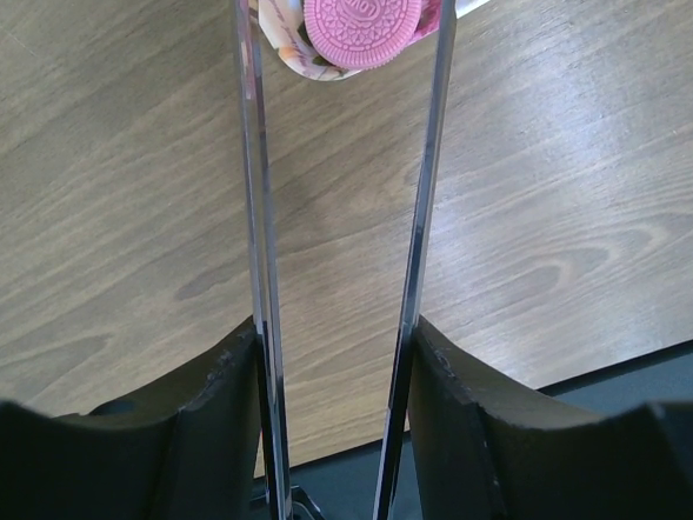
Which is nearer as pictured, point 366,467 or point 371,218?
point 371,218

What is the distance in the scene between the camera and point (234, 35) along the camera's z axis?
0.194 metres

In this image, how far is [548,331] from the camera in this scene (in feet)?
0.801

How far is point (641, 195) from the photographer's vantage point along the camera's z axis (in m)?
0.213

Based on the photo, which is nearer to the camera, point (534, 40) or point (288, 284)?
point (534, 40)

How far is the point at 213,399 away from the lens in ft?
0.267

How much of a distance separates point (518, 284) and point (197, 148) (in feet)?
0.560

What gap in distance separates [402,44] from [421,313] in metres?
0.132

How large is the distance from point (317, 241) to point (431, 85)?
0.292 ft

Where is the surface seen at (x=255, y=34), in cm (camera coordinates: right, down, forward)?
(-3.8, -9.5, 19.4)

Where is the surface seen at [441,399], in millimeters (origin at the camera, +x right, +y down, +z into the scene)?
(19, 28, 92)

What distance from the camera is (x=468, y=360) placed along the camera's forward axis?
102 mm

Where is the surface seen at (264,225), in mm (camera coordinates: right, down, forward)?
(-41, -17, 227)

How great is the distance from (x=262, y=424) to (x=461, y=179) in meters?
0.142

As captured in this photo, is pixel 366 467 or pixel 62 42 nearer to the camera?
pixel 62 42

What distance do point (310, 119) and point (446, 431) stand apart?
15.7 centimetres

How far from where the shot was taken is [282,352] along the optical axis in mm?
257

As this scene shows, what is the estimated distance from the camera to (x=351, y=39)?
6.81 inches

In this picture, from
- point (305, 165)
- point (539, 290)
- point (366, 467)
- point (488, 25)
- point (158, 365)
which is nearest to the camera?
point (488, 25)

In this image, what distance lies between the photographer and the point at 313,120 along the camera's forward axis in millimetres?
206

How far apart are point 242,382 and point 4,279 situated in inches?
8.63

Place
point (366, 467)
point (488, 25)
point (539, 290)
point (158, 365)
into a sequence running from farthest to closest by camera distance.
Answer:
1. point (366, 467)
2. point (158, 365)
3. point (539, 290)
4. point (488, 25)

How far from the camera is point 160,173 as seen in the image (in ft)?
0.720
